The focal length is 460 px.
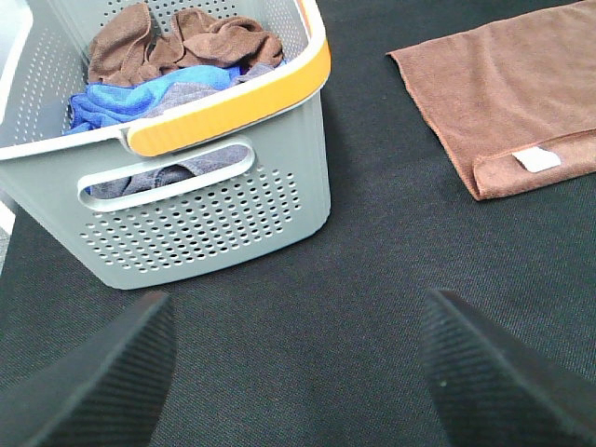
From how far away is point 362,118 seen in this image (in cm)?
53.5

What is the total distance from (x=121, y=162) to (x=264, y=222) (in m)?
0.133

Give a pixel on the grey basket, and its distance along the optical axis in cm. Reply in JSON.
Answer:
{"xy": [200, 219], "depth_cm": 36.6}

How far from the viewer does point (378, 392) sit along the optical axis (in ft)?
1.125

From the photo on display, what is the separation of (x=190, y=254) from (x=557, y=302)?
0.985 ft

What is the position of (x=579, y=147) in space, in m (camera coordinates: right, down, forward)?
(0.277, -0.054, 0.454)

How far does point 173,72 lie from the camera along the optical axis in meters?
0.530

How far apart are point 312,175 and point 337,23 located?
1.247 ft

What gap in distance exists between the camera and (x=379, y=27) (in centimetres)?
64.9

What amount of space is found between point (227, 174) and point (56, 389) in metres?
0.264

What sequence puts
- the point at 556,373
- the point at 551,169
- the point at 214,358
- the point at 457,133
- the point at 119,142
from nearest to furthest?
1. the point at 556,373
2. the point at 119,142
3. the point at 214,358
4. the point at 551,169
5. the point at 457,133

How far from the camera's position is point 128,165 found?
0.306 meters

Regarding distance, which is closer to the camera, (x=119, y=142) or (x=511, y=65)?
(x=119, y=142)

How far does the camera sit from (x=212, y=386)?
36.4 cm

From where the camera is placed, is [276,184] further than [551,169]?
No

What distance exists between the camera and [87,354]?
86 mm

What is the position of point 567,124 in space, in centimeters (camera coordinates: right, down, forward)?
(27.9, -8.1, 47.8)

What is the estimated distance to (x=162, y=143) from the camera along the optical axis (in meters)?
0.289
